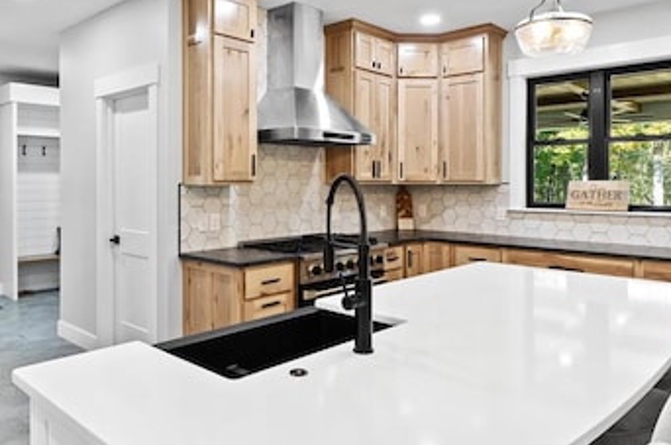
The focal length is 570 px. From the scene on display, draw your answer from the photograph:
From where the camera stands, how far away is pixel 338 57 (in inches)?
189

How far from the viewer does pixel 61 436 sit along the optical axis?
4.21 ft

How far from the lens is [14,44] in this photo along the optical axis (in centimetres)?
533

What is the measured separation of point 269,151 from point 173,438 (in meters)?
3.57

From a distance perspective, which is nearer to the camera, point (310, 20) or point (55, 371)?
point (55, 371)

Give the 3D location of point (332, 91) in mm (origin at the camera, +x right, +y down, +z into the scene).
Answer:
(-34, -1155, 4885)

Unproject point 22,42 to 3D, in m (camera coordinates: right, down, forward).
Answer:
(-3.01, -1.74, 5.23)

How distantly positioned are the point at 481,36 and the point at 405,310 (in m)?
3.53

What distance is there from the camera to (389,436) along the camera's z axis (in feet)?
3.69

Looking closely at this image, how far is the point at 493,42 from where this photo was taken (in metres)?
4.99

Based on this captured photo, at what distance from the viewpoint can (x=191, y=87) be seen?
3.74 meters

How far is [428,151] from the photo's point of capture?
5167mm

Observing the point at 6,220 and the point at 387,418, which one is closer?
the point at 387,418

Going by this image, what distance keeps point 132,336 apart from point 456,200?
313 cm

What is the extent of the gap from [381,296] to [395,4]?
2.76 m

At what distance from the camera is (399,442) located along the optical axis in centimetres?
110

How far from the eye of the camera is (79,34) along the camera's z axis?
4661 millimetres

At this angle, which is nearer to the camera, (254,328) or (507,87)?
(254,328)

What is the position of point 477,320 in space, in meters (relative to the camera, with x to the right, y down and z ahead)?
(0.49, 0.34, 2.03)

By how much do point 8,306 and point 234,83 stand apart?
4.29 m

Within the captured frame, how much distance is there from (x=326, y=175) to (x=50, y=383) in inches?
146

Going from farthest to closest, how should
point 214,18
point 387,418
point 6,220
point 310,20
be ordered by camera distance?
point 6,220, point 310,20, point 214,18, point 387,418

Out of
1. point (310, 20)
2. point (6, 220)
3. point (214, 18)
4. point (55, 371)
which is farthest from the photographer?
point (6, 220)
